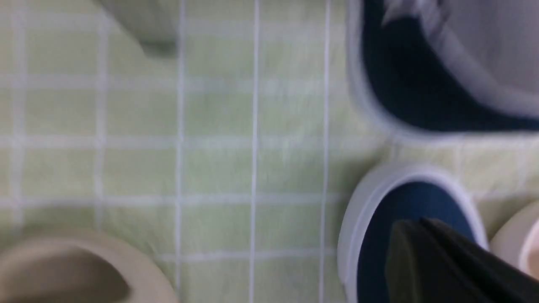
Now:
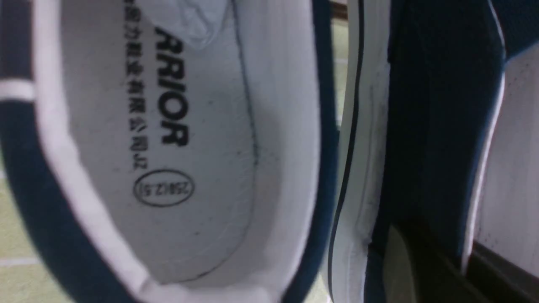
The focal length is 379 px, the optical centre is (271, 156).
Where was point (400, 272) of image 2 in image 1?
on the gripper
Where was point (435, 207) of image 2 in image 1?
moved
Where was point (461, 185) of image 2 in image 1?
moved
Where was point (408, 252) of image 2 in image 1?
on the gripper
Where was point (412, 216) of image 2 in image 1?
moved
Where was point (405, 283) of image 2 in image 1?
on the gripper
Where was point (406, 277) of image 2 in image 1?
on the gripper
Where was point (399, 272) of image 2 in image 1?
on the gripper
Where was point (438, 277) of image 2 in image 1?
on the gripper
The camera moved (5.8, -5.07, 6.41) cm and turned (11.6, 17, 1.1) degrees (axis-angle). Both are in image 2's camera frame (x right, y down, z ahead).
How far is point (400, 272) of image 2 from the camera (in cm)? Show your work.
In image 1: it moves with the camera, so can't triangulate
Depth: about 10.3 cm
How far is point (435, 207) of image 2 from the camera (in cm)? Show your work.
In image 1: it moved, so can't triangulate
Depth: about 10.2 cm
